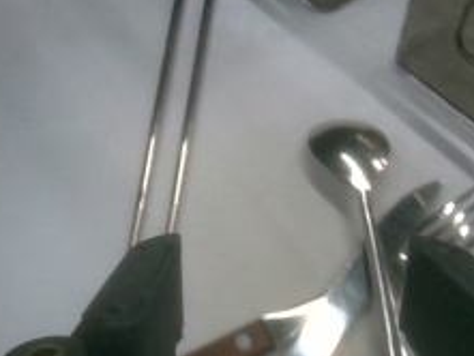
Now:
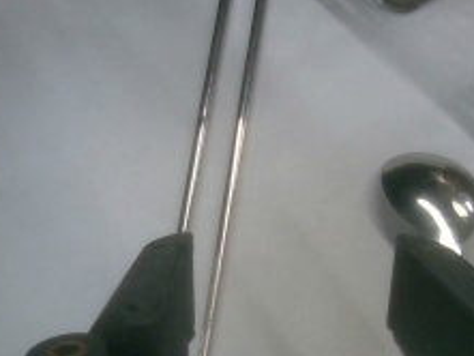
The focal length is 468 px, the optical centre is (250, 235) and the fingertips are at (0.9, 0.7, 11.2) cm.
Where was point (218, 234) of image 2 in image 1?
[172, 189]
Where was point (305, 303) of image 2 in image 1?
[247, 238]
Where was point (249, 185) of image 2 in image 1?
[200, 151]
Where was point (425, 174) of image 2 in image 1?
[347, 135]
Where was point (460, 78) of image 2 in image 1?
[375, 61]
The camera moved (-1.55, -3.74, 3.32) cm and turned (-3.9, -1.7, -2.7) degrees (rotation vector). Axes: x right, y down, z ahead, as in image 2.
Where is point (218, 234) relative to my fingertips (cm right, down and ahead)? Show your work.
Same point in image 1: (172, 189)
Lens distortion: small
Corrected for the turn = (172, 189) rotated by (3.9, 1.7, 2.7) degrees = (189, 154)
Shift in y = 154 − 234 = -80 px
Pixels from centre = 154 − 235 = -81 px
Depth = (focal length × move down − pixels from centre × move ahead) ÷ shift = (468 × (-3.74) − (-81) × 3.32) ÷ (-80) = (-1750.32 − (-268.92)) ÷ (-80) = -1481.4 ÷ (-80) = 18.5 cm
Right of the camera = (x − centre x) × depth ÷ focal length = (218 − 250) × 18.5 ÷ 468 = -1.3 cm
Down from the camera = (y − centre y) × depth ÷ focal length = (234 − 235) × 18.5 ÷ 468 = 0.0 cm
From the fingertips = (right, down, depth) − fingertips = (-1.3, 0.0, 18.5) − (0.9, 0.7, 11.2) = (-2.2, -0.7, 7.3) cm
Between the fingers? no
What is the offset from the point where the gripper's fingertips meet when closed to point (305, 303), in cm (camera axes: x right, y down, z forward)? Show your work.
Same point in image 1: (247, 238)
Lens distortion: small
Corrected for the turn = (247, 238) rotated by (3.9, 1.7, 2.7) degrees = (262, 206)
Shift in y = 206 − 303 = -97 px
Pixels from centre = 206 − 235 = -29 px
Depth = (focal length × move down − pixels from centre × move ahead) ÷ shift = (468 × (-3.74) − (-29) × 3.32) ÷ (-97) = (-1750.32 − (-96.28)) ÷ (-97) = -1654.04 ÷ (-97) = 17.1 cm
Right of the camera = (x − centre x) × depth ÷ focal length = (305 − 250) × 17.1 ÷ 468 = 2.0 cm
Down from the camera = (y − centre y) × depth ÷ focal length = (303 − 235) × 17.1 ÷ 468 = 2.5 cm
From the fingertips = (right, down, depth) − fingertips = (2.0, 2.5, 17.1) − (0.9, 0.7, 11.2) = (1.1, 1.8, 5.9) cm
Between the fingers? no
